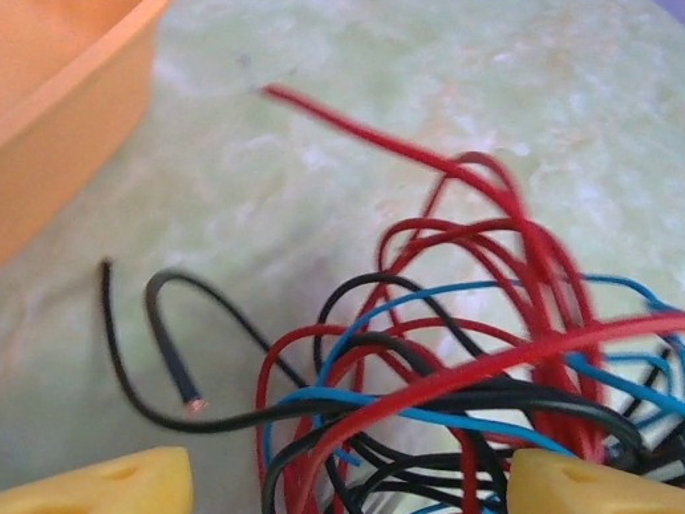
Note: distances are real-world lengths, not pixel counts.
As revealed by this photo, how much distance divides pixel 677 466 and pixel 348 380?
111 millimetres

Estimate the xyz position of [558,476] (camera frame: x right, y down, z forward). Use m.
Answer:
(0.032, 0.033, 0.076)

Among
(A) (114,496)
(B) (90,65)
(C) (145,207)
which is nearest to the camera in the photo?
(A) (114,496)

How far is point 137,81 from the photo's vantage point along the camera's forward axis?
18.3cm

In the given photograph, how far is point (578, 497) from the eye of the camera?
0.069 metres

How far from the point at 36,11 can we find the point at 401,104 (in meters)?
0.171

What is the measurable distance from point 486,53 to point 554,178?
3.79 inches

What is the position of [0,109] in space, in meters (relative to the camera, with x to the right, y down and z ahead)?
(-0.131, -0.056, 0.200)

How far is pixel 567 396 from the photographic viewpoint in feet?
0.289

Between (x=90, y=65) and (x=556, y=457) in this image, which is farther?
(x=90, y=65)

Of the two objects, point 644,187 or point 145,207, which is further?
point 644,187

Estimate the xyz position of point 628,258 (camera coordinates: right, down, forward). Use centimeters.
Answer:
(14.6, 0.1, 26.5)

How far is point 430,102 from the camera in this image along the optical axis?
283 mm

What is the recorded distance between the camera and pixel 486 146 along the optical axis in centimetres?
27.8

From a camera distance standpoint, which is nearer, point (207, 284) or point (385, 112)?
point (207, 284)

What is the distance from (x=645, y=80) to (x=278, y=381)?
34.0 cm

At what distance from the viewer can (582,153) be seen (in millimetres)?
300

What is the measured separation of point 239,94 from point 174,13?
0.059 meters

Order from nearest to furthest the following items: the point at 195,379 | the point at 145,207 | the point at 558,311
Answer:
the point at 558,311 → the point at 195,379 → the point at 145,207

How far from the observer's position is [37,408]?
0.155 metres

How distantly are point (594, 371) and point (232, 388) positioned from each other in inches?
4.64

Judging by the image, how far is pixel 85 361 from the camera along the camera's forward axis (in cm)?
16.6

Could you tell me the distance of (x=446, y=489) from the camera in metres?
0.149
